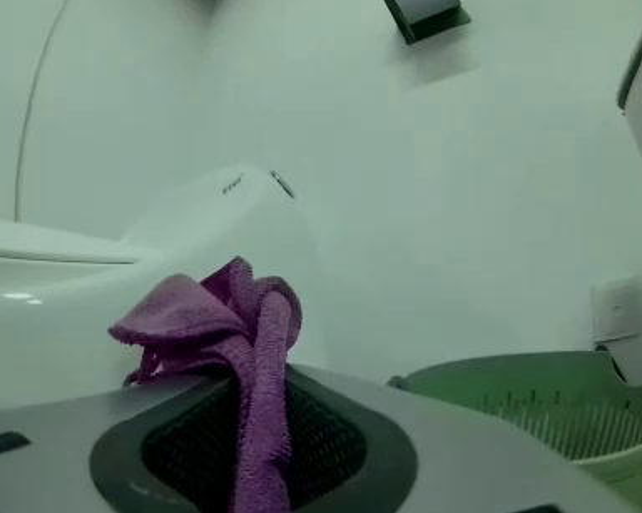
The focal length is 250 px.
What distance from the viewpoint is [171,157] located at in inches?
38.59

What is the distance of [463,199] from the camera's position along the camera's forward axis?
1.524 ft

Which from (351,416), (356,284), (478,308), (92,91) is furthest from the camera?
(92,91)

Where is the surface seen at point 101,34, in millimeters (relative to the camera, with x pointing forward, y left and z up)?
(627, 979, 1069)

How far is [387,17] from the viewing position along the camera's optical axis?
553mm

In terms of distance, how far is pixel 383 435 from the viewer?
64mm

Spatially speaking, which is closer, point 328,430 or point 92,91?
point 328,430

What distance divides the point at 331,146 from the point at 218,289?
0.608m

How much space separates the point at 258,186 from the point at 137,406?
0.259 meters

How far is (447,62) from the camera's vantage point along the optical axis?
0.480 metres

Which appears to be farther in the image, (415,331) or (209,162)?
(209,162)

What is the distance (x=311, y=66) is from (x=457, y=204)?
0.618 metres

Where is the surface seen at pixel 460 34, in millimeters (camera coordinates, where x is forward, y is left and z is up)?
(457, -366, 504)

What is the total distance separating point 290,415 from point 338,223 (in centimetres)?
52.9

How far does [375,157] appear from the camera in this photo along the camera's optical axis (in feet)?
1.857

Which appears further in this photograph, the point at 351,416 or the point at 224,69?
the point at 224,69

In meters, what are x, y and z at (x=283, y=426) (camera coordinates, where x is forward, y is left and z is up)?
(0.086, 0.011, -0.064)

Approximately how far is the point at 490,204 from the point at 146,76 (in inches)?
57.41

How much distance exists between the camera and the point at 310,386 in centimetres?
9.0

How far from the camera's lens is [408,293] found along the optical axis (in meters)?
0.500

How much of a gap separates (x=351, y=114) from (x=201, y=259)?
0.603 metres

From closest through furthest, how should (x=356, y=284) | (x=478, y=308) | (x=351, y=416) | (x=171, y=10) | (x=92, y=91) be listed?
1. (x=351, y=416)
2. (x=478, y=308)
3. (x=356, y=284)
4. (x=92, y=91)
5. (x=171, y=10)

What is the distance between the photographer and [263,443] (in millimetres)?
79
